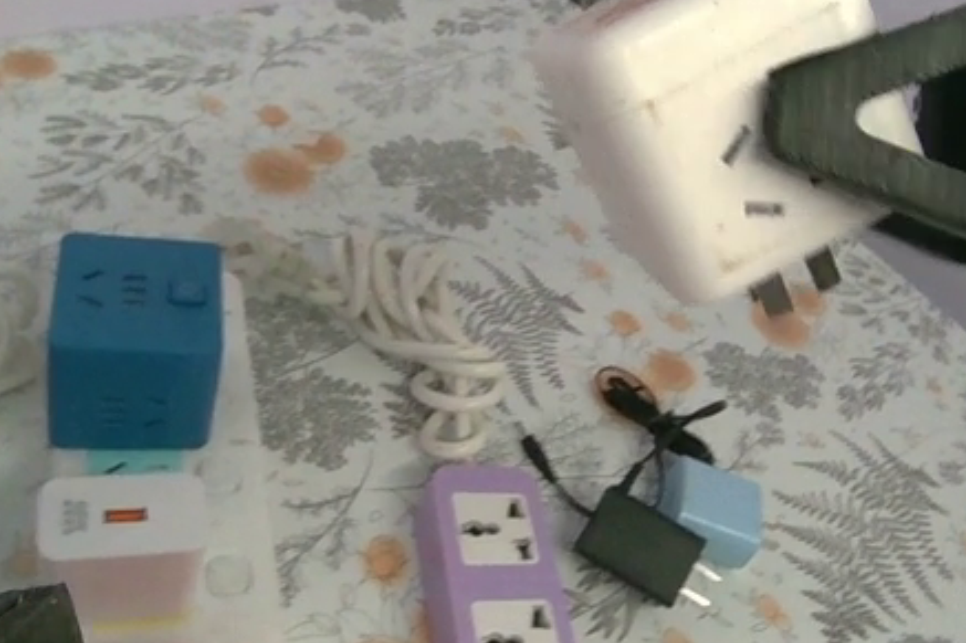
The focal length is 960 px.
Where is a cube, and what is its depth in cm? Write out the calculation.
Location: (138, 325)
Edge pixels: (130, 450), (139, 240)
Apparent size = √((139 − 130)² + (450 − 240)²) = 210 px
True size ≈ 8.0 cm
Distance from the camera = focal length × true size / apparent size = 960 × 8.0 / 210 = 36.6 cm
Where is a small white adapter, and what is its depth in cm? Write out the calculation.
Location: (118, 524)
Edge pixels: (41, 552), (204, 546)
Apparent size = √((204 − 41)² + (552 − 546)²) = 163 px
True size ≈ 4.7 cm
Distance from the camera = focal length × true size / apparent size = 960 × 4.7 / 163 = 27.7 cm
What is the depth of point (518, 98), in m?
0.704
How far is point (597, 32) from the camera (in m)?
0.175
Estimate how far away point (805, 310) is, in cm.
63.5
